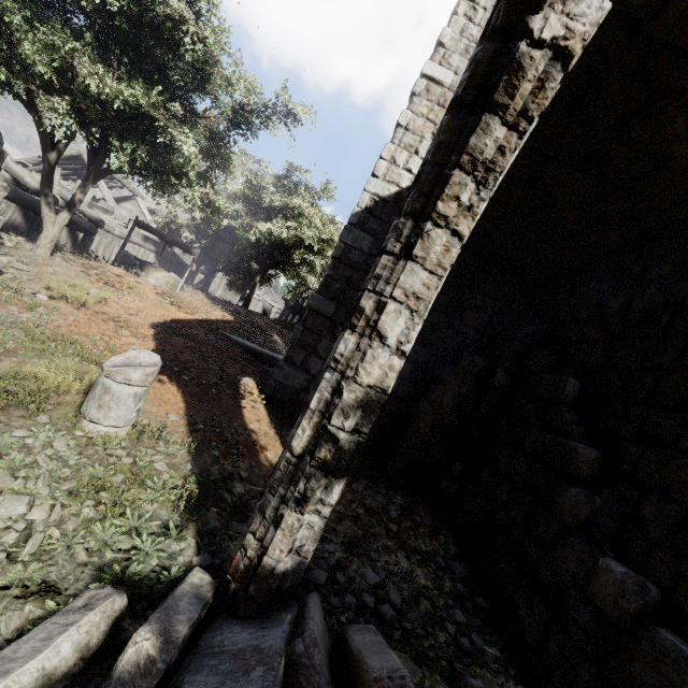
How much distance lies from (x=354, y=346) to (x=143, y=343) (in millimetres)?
5647

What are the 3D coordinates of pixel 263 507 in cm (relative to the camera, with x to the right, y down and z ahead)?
(-60, 123, 259)

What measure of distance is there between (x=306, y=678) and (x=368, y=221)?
7289mm

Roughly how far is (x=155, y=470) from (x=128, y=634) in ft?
5.70

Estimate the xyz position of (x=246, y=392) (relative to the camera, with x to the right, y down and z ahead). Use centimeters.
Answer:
(-187, 94, 660)

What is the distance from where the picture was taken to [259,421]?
6.19 m

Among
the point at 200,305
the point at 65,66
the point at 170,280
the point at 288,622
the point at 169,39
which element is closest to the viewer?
the point at 288,622

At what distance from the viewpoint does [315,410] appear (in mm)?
2602

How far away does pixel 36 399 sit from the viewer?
380 cm

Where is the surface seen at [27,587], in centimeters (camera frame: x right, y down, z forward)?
(-203, 156, 221)

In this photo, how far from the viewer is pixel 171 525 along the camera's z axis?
310 centimetres

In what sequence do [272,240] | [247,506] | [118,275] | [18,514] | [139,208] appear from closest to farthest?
[18,514] < [247,506] < [118,275] < [272,240] < [139,208]

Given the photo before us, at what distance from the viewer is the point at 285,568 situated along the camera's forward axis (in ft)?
8.25

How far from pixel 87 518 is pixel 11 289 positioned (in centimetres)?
544

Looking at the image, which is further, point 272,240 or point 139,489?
point 272,240

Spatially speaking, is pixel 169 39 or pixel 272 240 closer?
pixel 169 39

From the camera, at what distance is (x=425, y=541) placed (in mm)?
4836

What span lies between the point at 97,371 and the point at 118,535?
3150 mm

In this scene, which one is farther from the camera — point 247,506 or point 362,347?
point 247,506

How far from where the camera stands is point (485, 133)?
7.07 feet

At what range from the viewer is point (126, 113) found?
25.0 ft

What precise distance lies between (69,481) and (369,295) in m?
3.06

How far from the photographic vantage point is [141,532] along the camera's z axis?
291 centimetres
